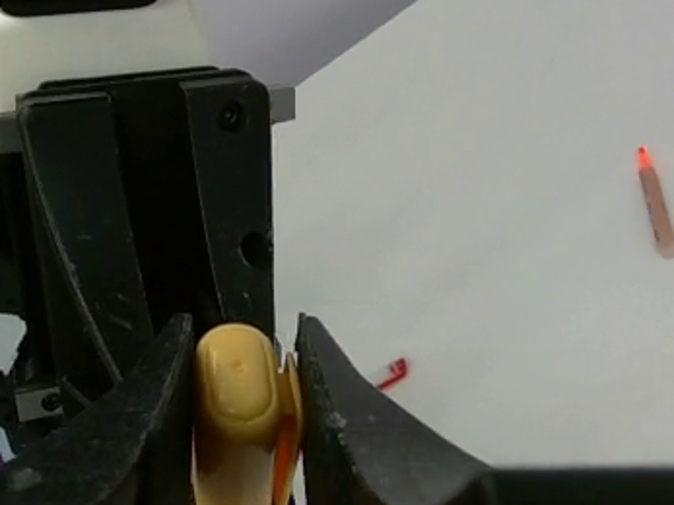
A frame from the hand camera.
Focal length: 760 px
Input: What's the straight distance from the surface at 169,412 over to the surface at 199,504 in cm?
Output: Roughly 4 cm.
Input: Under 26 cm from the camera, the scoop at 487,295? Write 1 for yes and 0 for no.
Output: There isn't a scoop in this view.
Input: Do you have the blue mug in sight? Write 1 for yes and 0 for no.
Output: 0
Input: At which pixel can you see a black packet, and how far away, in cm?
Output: This photo doesn't show any black packet.
